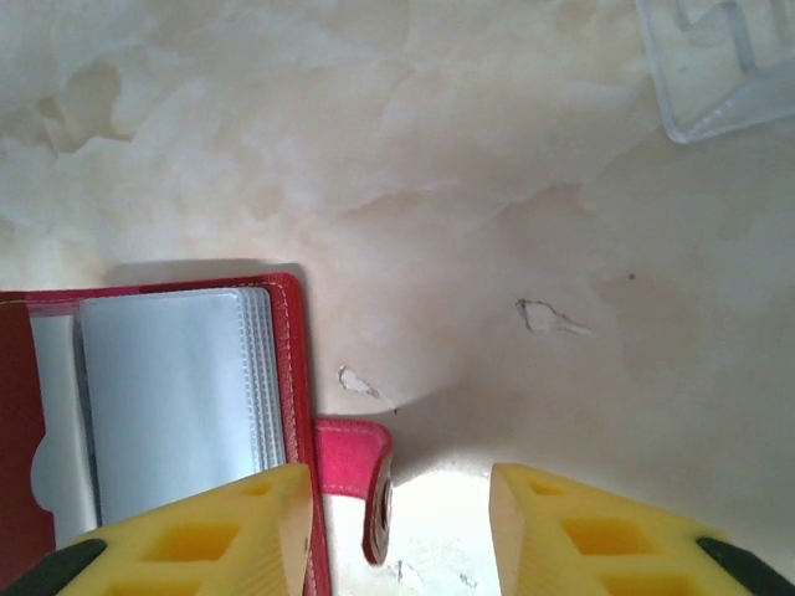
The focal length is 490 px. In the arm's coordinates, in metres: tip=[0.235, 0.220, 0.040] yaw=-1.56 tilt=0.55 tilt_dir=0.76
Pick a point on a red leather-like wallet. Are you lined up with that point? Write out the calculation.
Red leather-like wallet: at (345, 453)
Going straight down, the gripper lands at: (448, 436)
Gap right in the picture ≈ -0.028 m
Gap up in the picture ≈ -0.008 m
Picture right, in the arm's axes = (cos(yaw), sin(yaw)) = (cos(-1.56), sin(-1.56)) = (0.011, -1.000)
Picture up, in the arm's axes = (-sin(yaw), cos(yaw)) = (1.000, 0.011)
Move = gap right × picture right + gap up × picture up = -0.028 × (0.011, -1.000) + (-0.008) × (1.000, 0.011) = (-0.008, 0.028) m
New position = tip + move = (0.235, 0.220) + (-0.008, 0.028) = (0.227, 0.248) m
Distance to move = √((-0.008)² + 0.028²) = 0.029 m
Lined up (within 0.02 m)? 0.029 ≥ 0.02, so no
